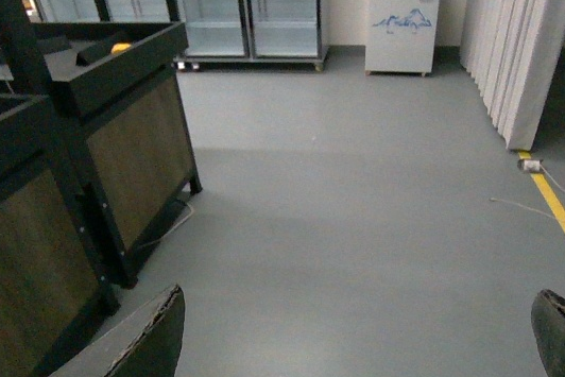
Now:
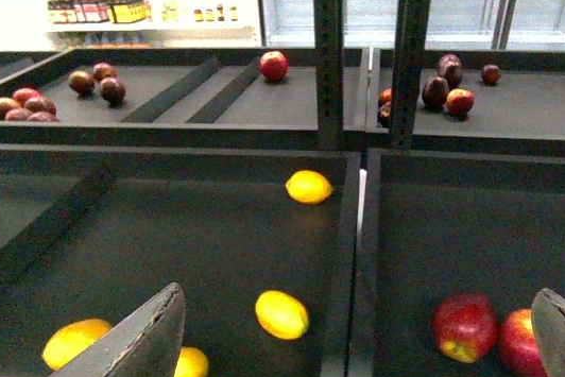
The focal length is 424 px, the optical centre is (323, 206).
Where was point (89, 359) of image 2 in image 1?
on the gripper
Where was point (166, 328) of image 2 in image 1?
on the gripper
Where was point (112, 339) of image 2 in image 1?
on the gripper
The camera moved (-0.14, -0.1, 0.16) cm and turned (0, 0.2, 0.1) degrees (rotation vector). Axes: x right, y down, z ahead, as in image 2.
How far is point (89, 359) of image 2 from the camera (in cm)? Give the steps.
In image 1: it moves with the camera, so can't triangulate
Depth by eye ≈ 7.3 cm
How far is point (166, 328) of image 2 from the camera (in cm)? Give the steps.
In image 1: it moves with the camera, so can't triangulate
Depth by eye ≈ 8.8 cm
